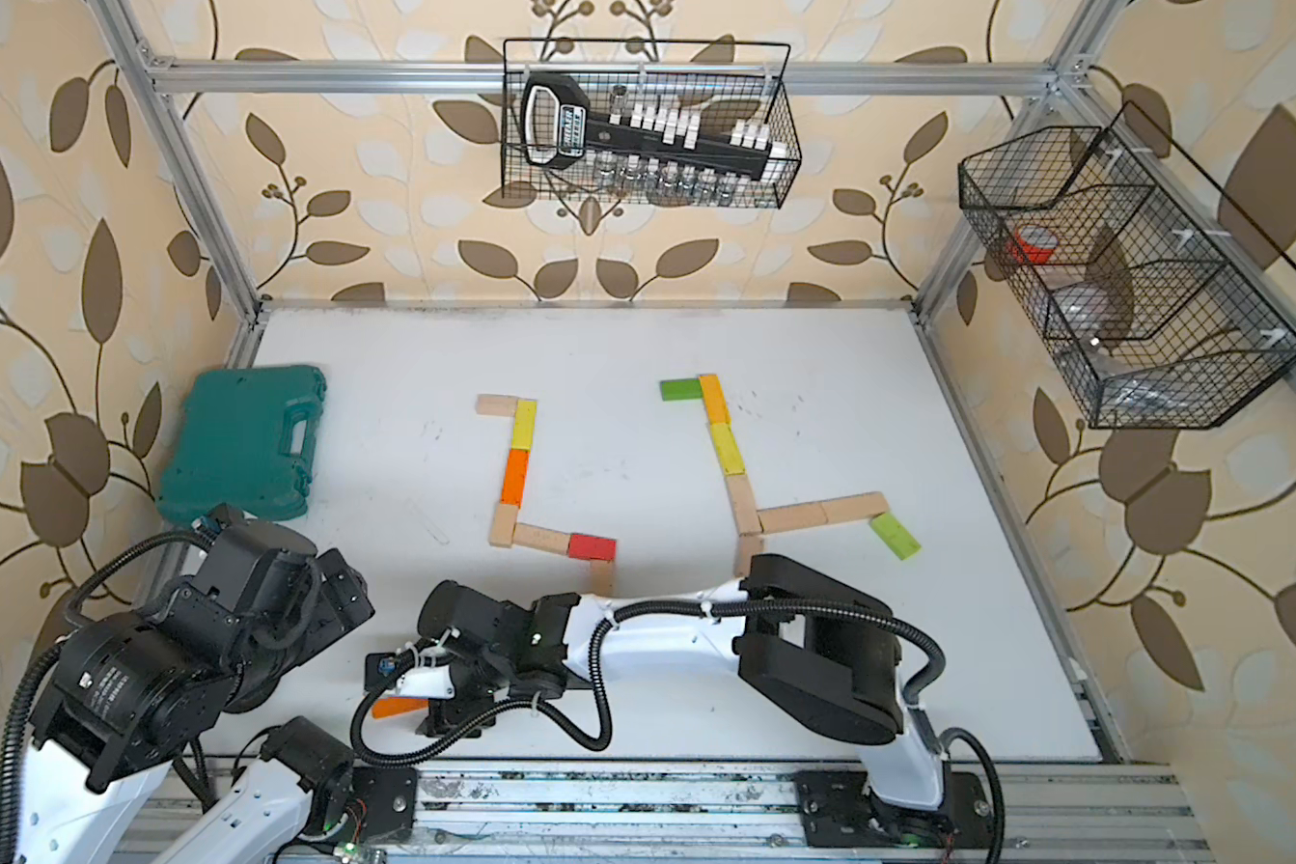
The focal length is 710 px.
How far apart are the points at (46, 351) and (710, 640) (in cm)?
74.9
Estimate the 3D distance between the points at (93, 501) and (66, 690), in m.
0.532
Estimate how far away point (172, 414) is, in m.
1.029
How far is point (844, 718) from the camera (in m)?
0.471
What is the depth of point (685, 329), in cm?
121.8
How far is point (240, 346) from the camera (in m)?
1.238
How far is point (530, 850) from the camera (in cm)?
73.0
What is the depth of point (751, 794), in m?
0.763
